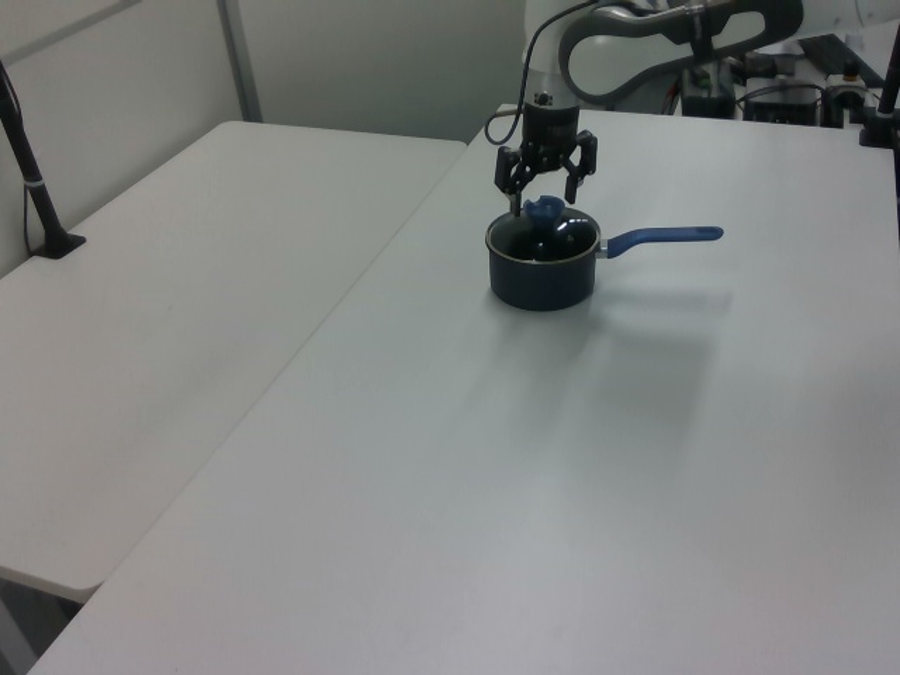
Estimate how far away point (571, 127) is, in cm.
113.5
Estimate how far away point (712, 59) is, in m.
0.918
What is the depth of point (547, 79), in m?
1.078
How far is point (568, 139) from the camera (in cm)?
114.5
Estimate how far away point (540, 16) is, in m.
1.035
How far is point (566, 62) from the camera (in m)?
0.975
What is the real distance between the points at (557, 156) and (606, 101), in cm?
20.2
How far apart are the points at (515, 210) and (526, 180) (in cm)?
5.1
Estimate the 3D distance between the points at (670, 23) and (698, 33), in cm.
3.1
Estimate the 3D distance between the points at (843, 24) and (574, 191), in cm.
43.1
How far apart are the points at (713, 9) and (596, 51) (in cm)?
12.6
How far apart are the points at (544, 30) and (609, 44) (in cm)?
13.2
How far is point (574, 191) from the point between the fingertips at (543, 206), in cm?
4.8
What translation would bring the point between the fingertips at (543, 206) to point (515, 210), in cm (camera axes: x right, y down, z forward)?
-4.3, 1.0, -2.4
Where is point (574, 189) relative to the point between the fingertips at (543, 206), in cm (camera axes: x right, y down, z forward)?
4.3, -2.3, -1.2
